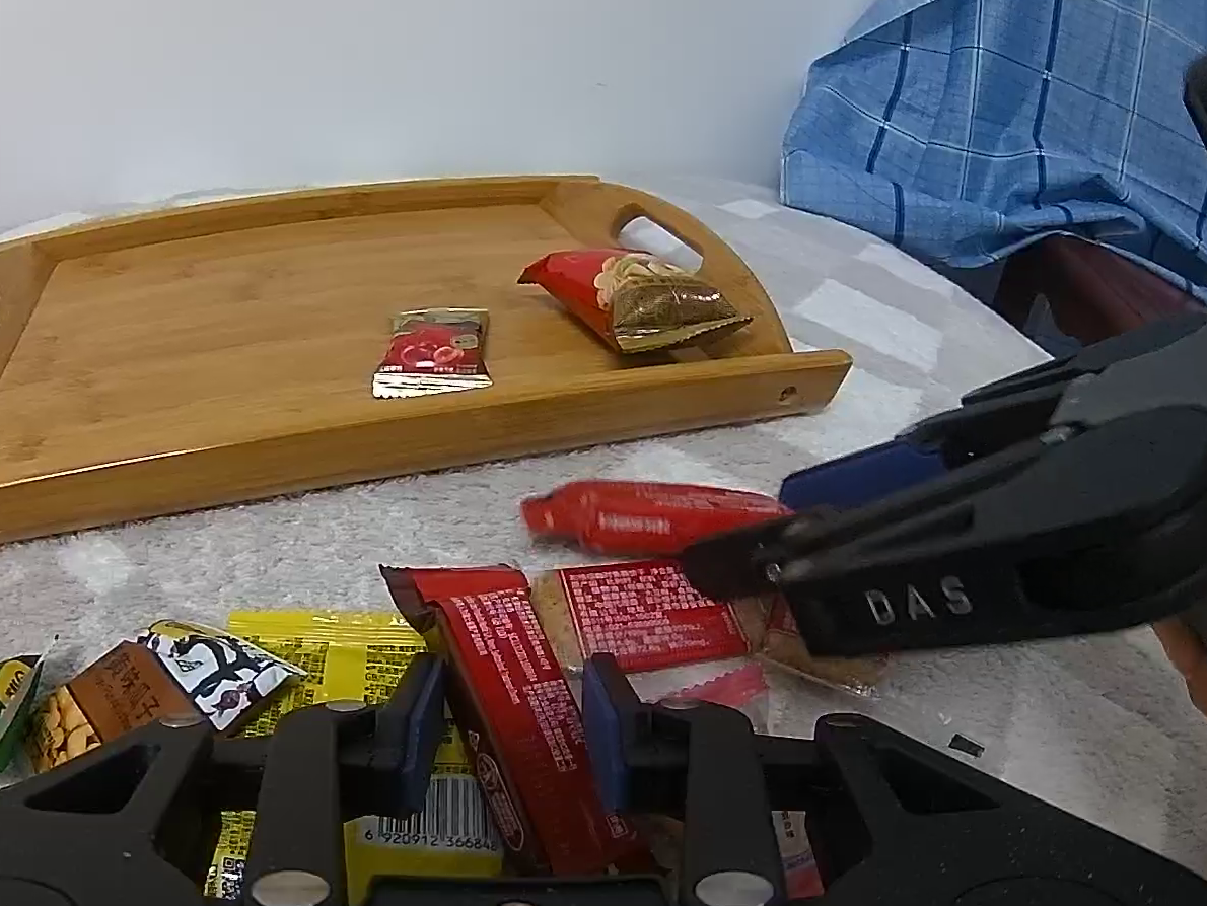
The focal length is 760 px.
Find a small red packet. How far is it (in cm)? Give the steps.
Pixel: (435, 352)
Edges: (383, 355), (485, 350)
Span in the image = √((485 − 383)² + (355 − 350)²) = 102 px
Actual span ≈ 3.6 cm
Distance = focal length × actual span ÷ span in the image = 760 × 3.6 ÷ 102 = 26.8 cm
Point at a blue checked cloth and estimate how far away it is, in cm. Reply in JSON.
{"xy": [1059, 73], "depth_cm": 53.3}
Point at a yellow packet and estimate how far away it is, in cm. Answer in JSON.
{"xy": [339, 661], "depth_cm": 17.2}
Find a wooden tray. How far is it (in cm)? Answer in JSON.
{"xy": [166, 459], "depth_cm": 20.4}
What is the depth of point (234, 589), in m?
0.202
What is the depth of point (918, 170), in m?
0.622
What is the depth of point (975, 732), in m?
0.183
